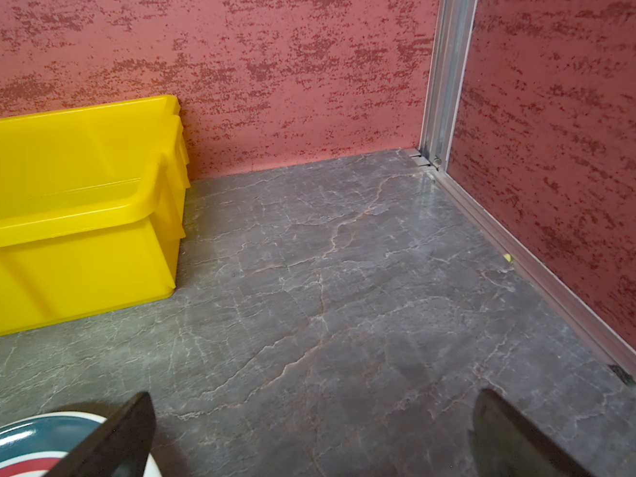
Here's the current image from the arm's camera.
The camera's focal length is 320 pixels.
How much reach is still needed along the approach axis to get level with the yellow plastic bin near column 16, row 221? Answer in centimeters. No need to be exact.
Around 12 centimeters
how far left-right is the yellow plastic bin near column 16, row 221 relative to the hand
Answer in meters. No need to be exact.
0.19 meters left
